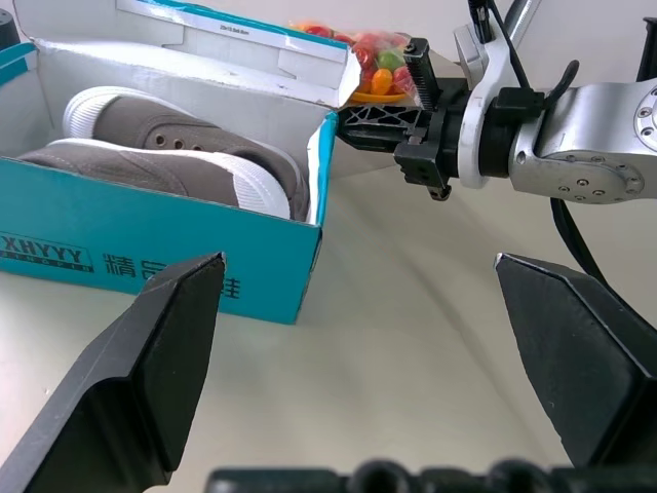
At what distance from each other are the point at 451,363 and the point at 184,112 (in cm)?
24.3

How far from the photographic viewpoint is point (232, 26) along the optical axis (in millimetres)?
311

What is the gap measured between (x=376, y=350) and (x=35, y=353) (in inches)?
7.00

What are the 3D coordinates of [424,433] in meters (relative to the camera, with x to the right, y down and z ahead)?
(0.050, 0.098, 0.210)

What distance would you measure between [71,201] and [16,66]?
0.453ft

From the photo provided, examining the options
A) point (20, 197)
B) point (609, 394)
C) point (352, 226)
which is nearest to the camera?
point (609, 394)

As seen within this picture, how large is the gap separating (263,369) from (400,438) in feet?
0.26

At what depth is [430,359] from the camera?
0.25 metres

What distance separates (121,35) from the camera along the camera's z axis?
303mm

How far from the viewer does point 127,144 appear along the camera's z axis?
0.25m

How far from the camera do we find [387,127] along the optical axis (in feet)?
0.91

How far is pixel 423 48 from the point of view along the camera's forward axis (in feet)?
0.80

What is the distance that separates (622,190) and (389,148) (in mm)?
141

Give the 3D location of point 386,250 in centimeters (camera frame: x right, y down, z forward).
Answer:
(4.4, 0.2, 30.7)

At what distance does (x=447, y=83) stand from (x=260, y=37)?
15.2 centimetres

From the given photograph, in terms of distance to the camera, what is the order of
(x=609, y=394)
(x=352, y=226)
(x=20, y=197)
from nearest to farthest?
(x=609, y=394), (x=20, y=197), (x=352, y=226)

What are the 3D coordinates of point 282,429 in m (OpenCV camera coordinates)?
(-0.022, 0.089, 0.196)

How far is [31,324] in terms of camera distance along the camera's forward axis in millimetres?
201

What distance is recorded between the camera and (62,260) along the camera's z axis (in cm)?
21.5

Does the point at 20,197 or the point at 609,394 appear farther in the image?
the point at 20,197

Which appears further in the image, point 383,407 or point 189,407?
point 383,407

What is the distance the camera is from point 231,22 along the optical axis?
0.31 metres

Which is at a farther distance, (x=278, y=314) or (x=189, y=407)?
(x=278, y=314)
